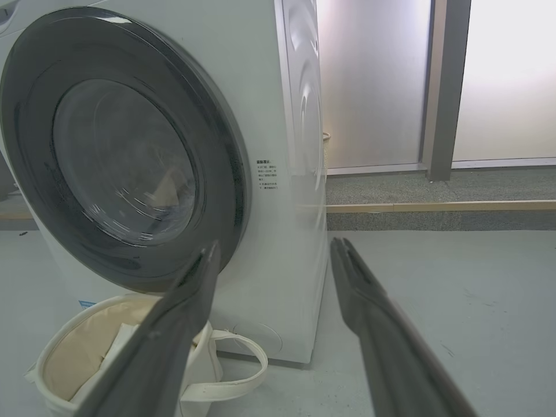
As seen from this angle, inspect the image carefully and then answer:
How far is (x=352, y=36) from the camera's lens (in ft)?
3.857

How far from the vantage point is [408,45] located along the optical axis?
3.804ft

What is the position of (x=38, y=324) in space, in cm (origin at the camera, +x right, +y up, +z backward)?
(-77.0, -37.4, -87.6)

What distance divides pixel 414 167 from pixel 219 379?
1.182 m

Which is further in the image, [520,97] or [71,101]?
[520,97]

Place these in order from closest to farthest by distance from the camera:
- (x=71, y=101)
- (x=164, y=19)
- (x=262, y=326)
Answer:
(x=164, y=19), (x=71, y=101), (x=262, y=326)

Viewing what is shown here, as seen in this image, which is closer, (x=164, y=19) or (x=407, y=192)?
(x=164, y=19)

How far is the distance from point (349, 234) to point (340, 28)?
33.70 inches

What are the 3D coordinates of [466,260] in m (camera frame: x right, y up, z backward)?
(0.615, -0.170, -0.924)

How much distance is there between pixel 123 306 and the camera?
0.615 meters

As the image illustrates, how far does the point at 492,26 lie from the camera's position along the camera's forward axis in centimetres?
106.0

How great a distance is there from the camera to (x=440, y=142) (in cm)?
119.9

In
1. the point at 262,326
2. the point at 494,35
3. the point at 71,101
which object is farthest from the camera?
the point at 494,35

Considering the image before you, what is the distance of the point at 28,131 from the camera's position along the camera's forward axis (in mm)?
495

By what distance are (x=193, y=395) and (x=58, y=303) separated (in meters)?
0.865

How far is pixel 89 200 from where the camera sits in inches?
22.67

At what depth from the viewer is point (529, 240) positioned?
0.973 meters

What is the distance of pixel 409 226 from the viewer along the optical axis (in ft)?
3.705

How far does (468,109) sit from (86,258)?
147.3 centimetres

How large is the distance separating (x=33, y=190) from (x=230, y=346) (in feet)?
1.631

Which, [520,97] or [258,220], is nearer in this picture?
[258,220]

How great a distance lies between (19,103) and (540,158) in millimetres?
1786

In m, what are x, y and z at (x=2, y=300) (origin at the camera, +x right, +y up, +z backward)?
(-1.044, -0.350, -1.018)
